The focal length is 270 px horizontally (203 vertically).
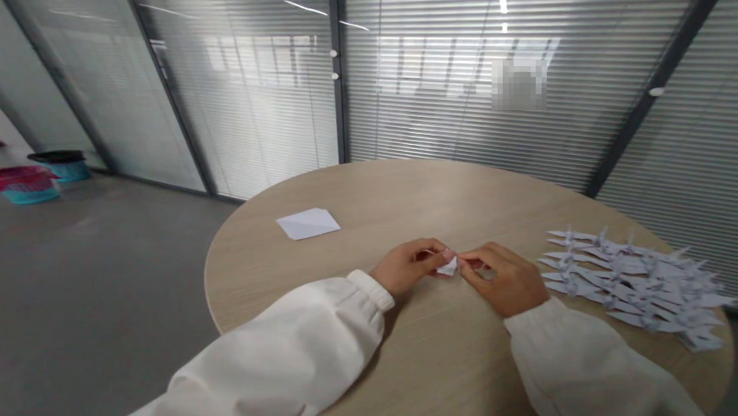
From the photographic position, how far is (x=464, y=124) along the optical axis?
3.482 ft

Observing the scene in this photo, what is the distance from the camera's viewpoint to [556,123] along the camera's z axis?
97.4 centimetres

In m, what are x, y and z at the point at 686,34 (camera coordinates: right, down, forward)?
(0.885, -0.641, 0.605)

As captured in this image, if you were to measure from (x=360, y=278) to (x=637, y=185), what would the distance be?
1213 millimetres

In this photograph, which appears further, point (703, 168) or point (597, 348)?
point (703, 168)

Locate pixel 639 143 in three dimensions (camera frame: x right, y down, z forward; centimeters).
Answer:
(93.9, -29.5, 82.6)

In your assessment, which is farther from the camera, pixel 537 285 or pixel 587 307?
pixel 587 307

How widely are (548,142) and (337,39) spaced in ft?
3.309

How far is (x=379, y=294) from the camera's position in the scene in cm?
30.2

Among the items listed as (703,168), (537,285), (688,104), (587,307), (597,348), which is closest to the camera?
(597,348)

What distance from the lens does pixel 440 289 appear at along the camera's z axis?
0.388 metres

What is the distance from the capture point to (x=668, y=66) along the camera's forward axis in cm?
67.0

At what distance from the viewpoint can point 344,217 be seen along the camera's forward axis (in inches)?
22.19

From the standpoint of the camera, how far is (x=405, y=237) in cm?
51.0

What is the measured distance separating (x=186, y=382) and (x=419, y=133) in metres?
1.159

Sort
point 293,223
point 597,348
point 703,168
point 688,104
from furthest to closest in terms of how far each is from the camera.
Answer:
point 703,168
point 688,104
point 293,223
point 597,348

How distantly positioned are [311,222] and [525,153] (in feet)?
3.203

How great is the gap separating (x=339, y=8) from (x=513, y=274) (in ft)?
4.159

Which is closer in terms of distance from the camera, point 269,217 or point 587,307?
point 587,307

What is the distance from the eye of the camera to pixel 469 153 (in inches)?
45.01

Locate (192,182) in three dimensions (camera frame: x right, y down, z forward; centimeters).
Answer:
(-131.3, -27.1, 215.3)

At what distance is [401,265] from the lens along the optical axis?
323 millimetres

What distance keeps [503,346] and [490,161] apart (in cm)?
102.6
